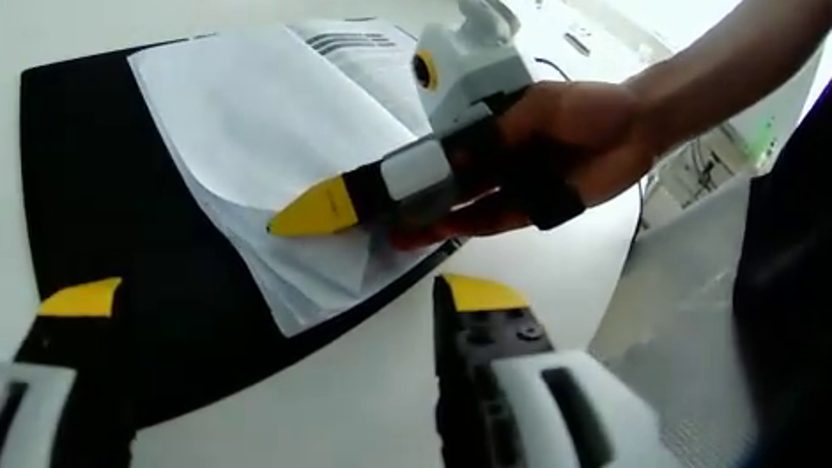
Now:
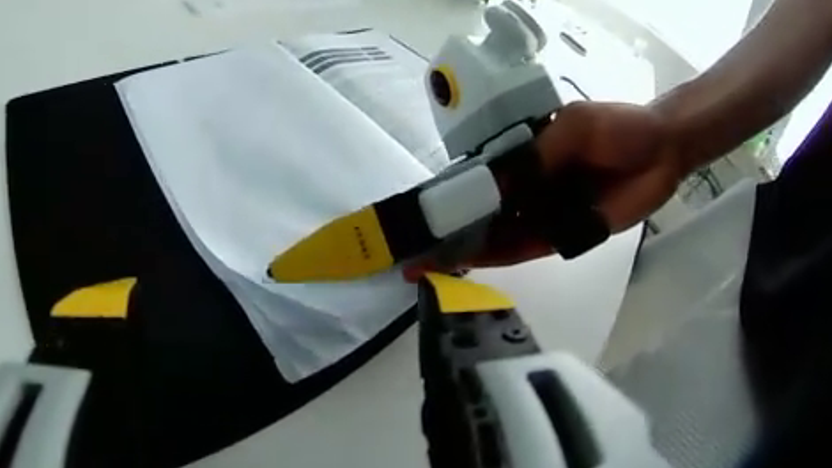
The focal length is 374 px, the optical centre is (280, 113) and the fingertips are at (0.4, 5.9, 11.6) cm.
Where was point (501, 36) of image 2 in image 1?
[474, 22]
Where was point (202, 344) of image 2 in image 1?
[204, 296]
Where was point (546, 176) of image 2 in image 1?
[509, 149]
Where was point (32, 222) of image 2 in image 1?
[43, 182]
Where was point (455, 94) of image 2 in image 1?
[433, 76]
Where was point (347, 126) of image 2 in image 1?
[349, 103]
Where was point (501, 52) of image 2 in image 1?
[476, 37]
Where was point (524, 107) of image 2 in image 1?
[493, 84]
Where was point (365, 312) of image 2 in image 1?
[362, 270]
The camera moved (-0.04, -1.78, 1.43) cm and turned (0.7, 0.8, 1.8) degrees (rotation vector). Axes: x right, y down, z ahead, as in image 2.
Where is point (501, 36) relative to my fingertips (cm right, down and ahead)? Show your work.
Same point in image 1: (474, 22)
Lens distortion: too large to triangulate
Depth by eye ≈ 17.9 cm
Right of the camera ≈ 12.3 cm
Down from the camera ≈ -4.3 cm
Offset = (right, down, depth) − fingertips = (12.3, -4.3, 17.9) − (0.4, 5.9, 11.6) = (11.9, -10.2, 6.3) cm
Would closing now pinch that exact spot? no
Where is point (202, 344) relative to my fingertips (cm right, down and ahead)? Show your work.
Same point in image 1: (204, 296)
Lens distortion: too large to triangulate
Depth by eye ≈ 16.3 cm
Right of the camera ≈ -4.0 cm
Down from the camera ≈ 11.9 cm
Offset = (right, down, depth) − fingertips = (-4.0, 11.9, 16.3) − (0.4, 5.9, 11.6) = (-4.4, 6.0, 4.7) cm
Would closing now pinch that exact spot? no
